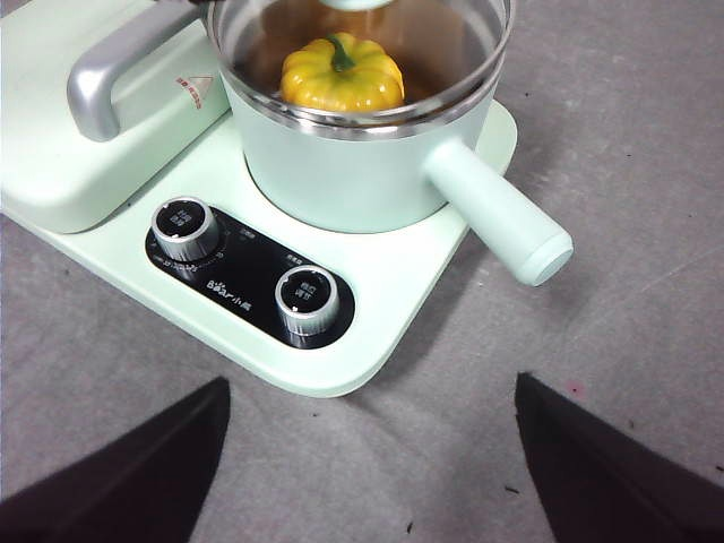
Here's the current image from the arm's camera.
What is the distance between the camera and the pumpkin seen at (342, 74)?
312 millimetres
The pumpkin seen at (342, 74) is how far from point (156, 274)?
162 millimetres
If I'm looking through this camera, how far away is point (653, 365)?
335 millimetres
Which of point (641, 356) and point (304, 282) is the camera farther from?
point (641, 356)
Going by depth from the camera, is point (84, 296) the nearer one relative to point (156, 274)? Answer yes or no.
no
